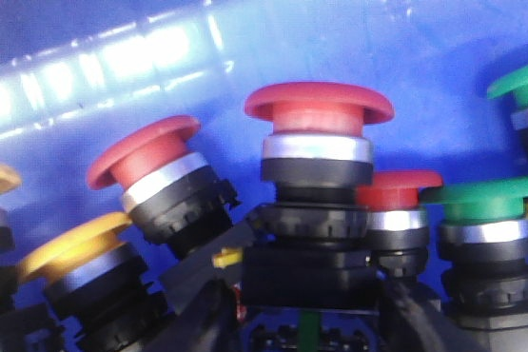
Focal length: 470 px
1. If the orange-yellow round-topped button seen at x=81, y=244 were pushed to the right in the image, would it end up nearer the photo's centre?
yes
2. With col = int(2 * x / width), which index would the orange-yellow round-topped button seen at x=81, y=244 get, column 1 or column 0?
column 0
